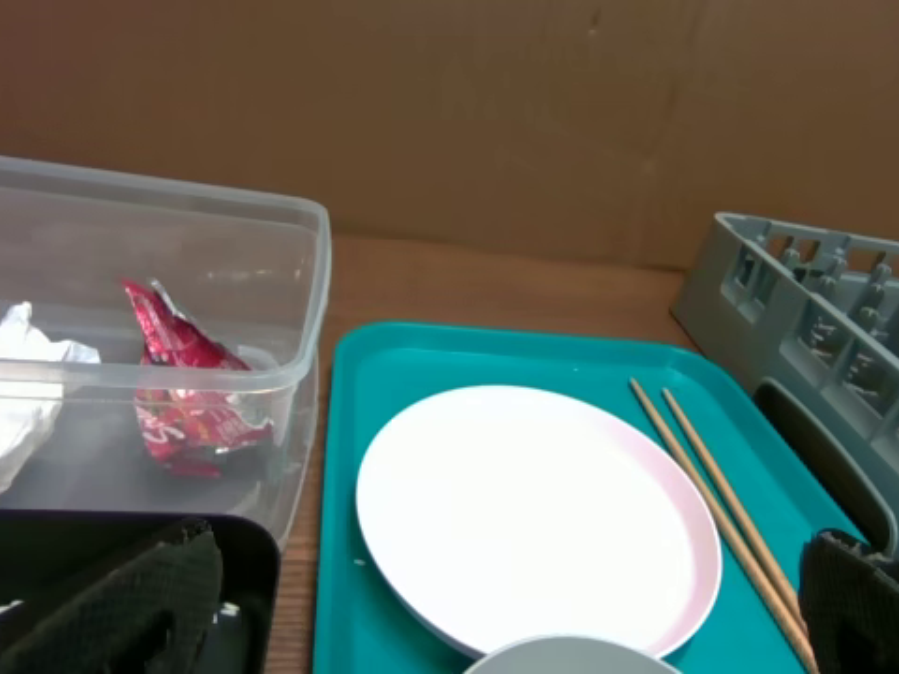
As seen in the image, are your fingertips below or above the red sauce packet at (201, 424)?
In the image, the fingertips are below the red sauce packet at (201, 424).
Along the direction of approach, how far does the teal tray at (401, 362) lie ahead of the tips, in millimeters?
301 mm more.
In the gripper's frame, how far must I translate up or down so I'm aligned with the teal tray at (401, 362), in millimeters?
The gripper's vertical error to the teal tray at (401, 362), expressed in its own frame, is 128 mm down.
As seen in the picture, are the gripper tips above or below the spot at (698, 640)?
In the picture, the gripper tips are above the spot at (698, 640).
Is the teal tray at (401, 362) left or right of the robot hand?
I'd say left.
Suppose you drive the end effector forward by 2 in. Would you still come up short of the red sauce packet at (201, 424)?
Yes
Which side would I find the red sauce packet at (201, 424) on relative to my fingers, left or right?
Confirmed: left.
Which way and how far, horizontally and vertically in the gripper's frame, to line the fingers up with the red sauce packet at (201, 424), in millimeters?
It's 115 mm to the left and 54 mm down in the gripper's frame.
